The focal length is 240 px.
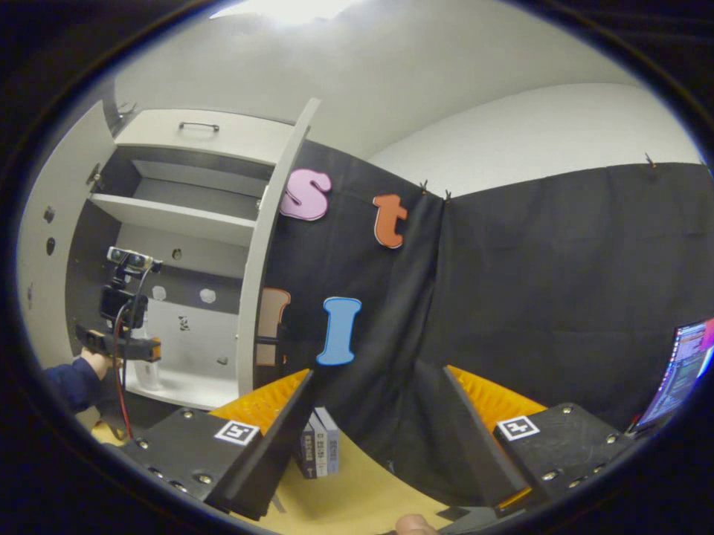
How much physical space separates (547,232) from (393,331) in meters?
0.755

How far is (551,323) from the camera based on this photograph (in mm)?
576

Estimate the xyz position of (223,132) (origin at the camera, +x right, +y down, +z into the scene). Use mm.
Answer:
(-314, -350, 405)

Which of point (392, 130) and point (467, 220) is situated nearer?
point (467, 220)

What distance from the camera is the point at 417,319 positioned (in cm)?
100.5

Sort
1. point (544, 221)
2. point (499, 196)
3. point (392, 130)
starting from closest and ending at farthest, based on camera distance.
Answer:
point (544, 221) → point (499, 196) → point (392, 130)

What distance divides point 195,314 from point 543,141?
1809mm

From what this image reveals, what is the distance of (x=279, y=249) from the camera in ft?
2.582

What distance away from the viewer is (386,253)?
984 mm

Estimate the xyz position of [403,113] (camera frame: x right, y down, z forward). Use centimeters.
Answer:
(37.5, -154.2, 167.4)

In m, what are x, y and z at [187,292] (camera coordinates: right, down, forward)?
(-0.531, 0.084, 0.608)

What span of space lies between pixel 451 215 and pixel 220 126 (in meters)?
1.066

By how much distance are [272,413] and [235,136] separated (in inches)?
22.97

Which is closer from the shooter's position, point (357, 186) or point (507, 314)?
point (507, 314)

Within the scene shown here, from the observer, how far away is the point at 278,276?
779mm

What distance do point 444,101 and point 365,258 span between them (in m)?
1.732

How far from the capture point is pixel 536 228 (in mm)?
711

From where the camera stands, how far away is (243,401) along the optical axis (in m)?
0.098

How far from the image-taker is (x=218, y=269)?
667 millimetres

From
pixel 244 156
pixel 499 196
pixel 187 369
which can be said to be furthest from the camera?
pixel 499 196

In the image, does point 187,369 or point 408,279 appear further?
point 408,279

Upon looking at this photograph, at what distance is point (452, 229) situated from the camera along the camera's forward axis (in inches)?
42.21

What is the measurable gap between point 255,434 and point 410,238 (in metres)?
1.044
